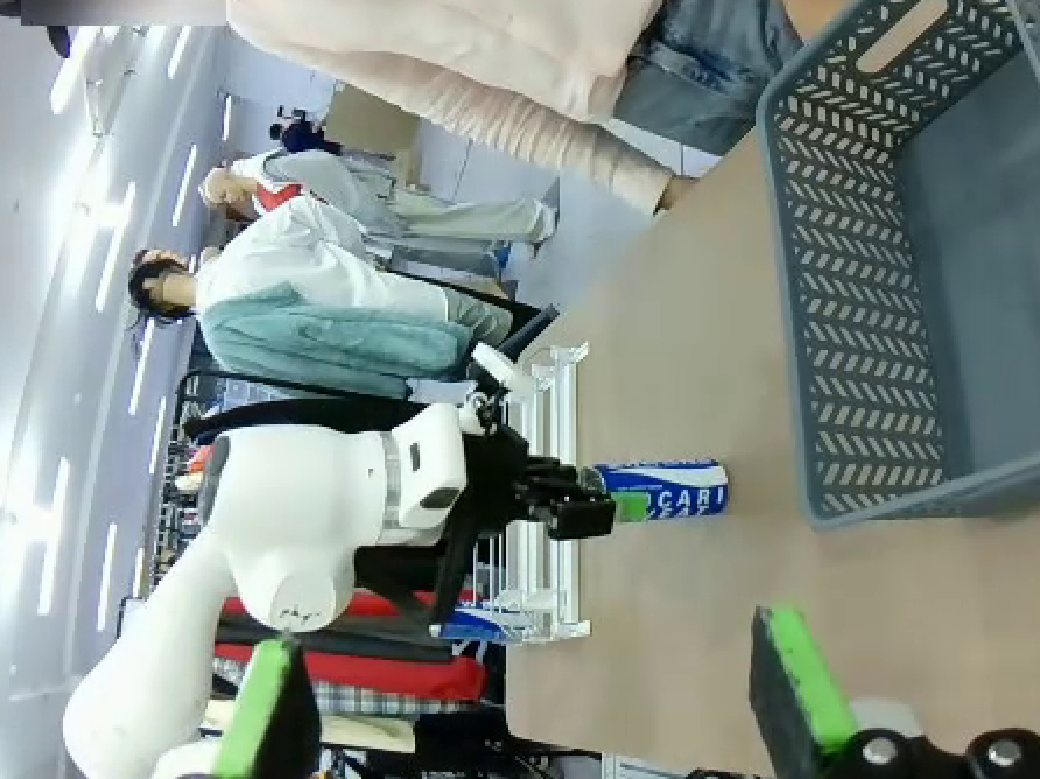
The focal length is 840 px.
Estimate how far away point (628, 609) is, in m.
0.897
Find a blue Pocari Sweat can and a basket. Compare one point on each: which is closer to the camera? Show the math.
Blue Pocari Sweat can: pixel (686, 488), depth ≈ 72.4 cm
Basket: pixel (999, 316), depth ≈ 48.6 cm
Depths: 48.6 < 72.4
Closer to the camera: basket
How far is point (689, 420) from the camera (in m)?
0.844
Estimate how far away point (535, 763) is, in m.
2.453
